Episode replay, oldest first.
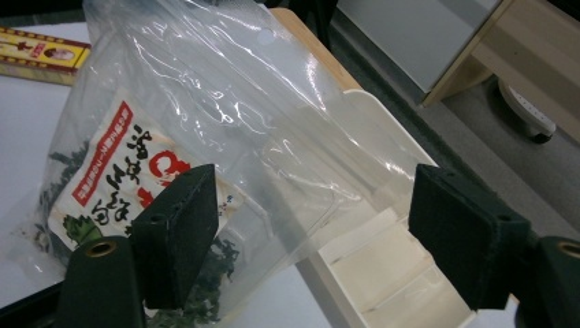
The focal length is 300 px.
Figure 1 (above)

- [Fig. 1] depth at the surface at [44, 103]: 35 centimetres
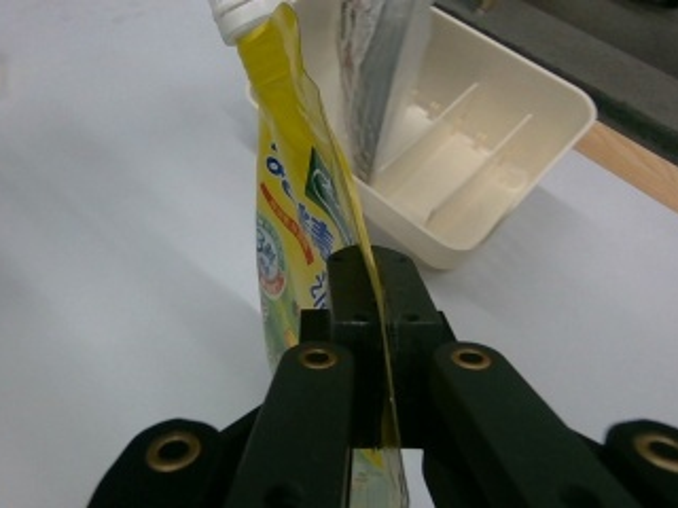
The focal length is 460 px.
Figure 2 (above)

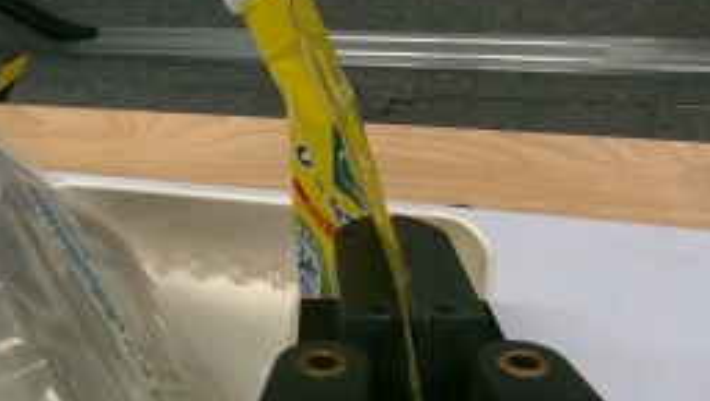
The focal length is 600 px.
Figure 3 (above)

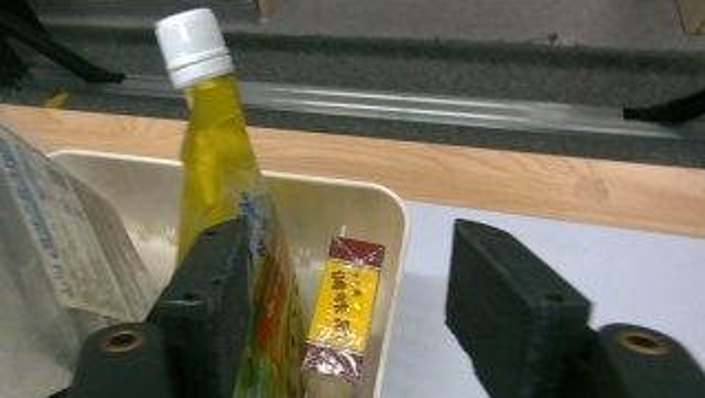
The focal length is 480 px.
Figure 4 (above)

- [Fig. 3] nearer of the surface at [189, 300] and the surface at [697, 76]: The surface at [189, 300]
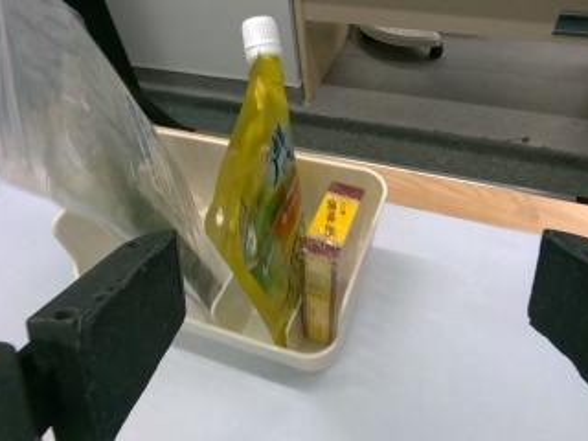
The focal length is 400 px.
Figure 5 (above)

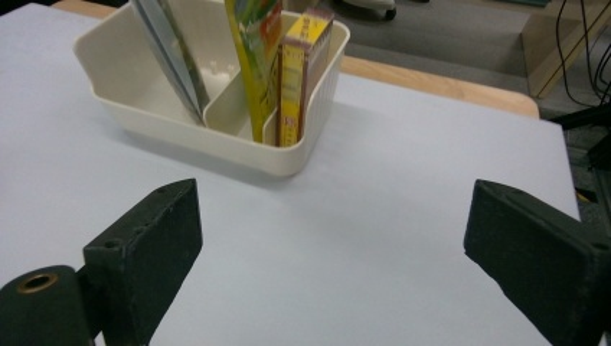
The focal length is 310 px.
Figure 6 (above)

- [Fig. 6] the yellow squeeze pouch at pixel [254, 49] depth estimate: 21 centimetres
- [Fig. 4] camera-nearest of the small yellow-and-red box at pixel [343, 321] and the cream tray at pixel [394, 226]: The small yellow-and-red box
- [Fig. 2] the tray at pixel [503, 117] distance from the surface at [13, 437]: 42 centimetres
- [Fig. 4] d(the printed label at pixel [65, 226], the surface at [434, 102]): 111 centimetres
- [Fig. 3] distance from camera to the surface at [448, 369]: 8 centimetres
